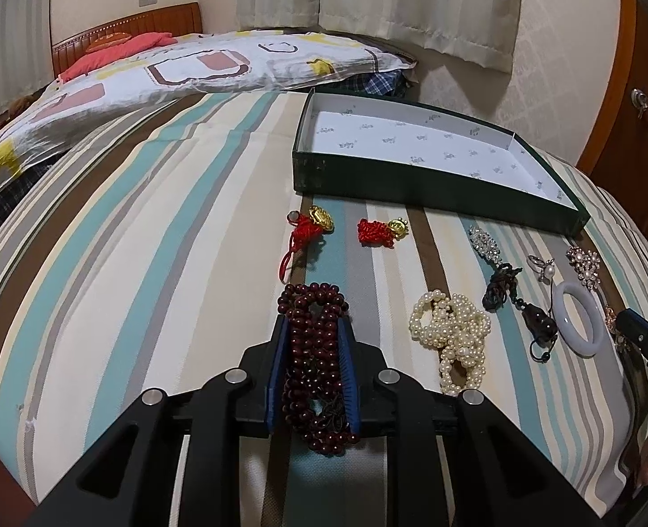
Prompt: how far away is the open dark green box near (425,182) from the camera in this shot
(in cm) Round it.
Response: 19cm

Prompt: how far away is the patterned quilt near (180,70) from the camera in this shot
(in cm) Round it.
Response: 46cm

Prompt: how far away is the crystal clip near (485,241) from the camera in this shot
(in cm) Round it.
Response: 19cm

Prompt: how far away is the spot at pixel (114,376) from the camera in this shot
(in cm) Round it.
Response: 10cm

